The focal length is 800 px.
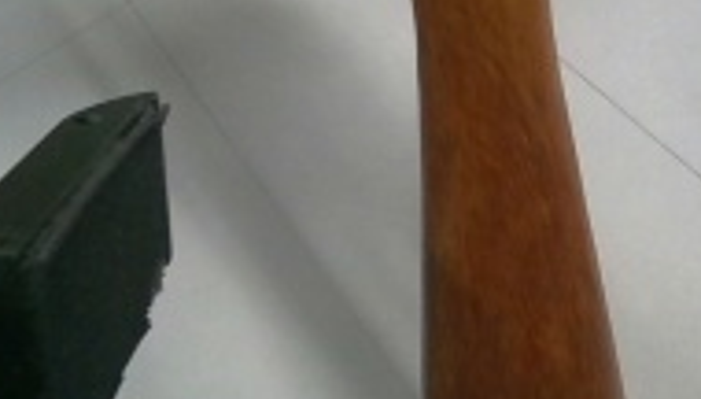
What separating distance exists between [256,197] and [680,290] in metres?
0.116

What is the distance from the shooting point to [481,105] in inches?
3.35

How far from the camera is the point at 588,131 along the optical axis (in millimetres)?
220

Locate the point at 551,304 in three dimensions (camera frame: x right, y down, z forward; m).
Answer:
(0.021, 0.011, 0.086)

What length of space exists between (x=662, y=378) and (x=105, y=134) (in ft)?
0.478

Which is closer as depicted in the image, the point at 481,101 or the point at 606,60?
the point at 481,101

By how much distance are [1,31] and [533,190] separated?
261 mm

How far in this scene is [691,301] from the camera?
0.192 m

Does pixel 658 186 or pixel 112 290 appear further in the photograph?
pixel 658 186

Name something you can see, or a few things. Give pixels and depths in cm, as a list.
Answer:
- handle (503, 219): 8.6 cm

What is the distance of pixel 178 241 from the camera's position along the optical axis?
233mm

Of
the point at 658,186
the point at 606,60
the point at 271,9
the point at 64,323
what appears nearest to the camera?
the point at 64,323

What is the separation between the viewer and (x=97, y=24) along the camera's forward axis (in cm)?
28.3

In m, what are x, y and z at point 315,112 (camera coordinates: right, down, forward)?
(-0.010, -0.027, 0.243)

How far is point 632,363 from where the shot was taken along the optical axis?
18.9 centimetres

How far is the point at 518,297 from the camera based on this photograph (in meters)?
0.086

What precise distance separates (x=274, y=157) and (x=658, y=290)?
11.2cm

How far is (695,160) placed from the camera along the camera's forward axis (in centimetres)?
20.8
